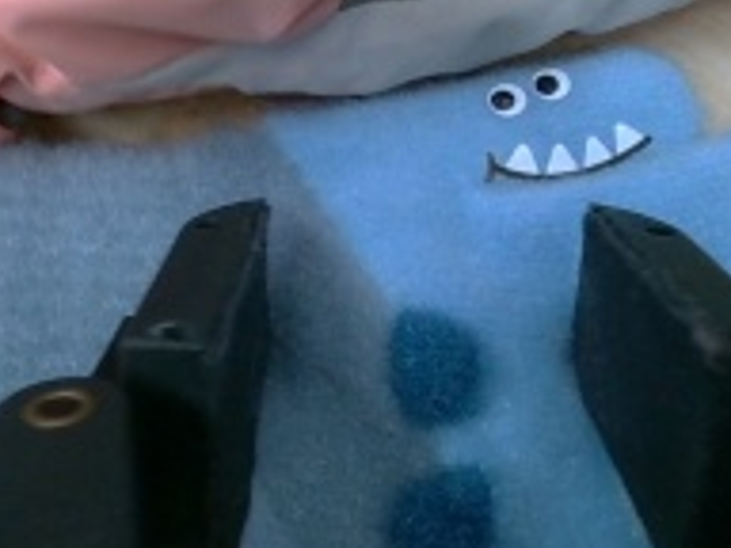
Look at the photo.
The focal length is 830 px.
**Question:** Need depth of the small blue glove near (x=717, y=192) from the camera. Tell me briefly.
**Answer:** Roughly 11.1 cm.

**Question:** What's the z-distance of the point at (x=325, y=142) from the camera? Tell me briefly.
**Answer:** The depth is 11.4 cm.

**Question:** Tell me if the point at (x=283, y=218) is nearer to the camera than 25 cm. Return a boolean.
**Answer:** True

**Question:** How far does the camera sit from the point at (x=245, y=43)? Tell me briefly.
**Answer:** It's about 10.2 cm away.

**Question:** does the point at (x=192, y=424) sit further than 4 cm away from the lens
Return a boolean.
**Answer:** True

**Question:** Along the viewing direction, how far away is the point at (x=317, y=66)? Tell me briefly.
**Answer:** I'd say 11.0 cm.

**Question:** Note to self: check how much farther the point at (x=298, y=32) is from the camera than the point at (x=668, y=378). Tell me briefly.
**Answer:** Estimated 3.0 cm.

